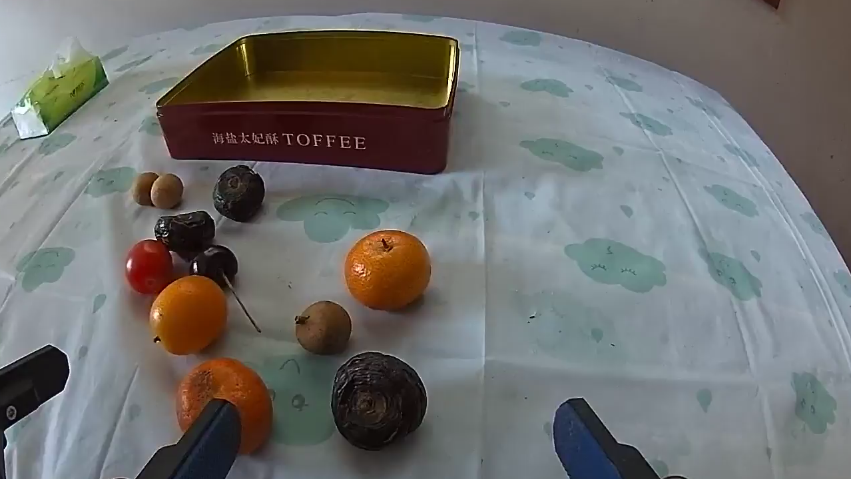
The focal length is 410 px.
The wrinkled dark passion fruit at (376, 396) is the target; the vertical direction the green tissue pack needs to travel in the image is down.
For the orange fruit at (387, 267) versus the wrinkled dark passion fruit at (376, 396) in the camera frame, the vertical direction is up.
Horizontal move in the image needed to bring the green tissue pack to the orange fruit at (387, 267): right.
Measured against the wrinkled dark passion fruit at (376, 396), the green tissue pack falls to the left in the image.
